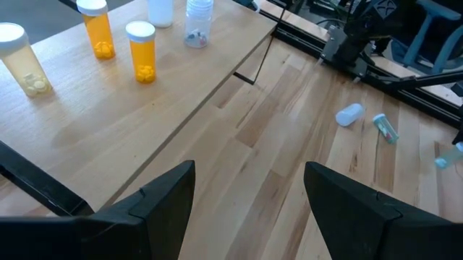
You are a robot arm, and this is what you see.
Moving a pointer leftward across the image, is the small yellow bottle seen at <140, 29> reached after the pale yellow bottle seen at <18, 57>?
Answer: No.
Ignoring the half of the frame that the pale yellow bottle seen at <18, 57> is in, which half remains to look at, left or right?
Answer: Right.
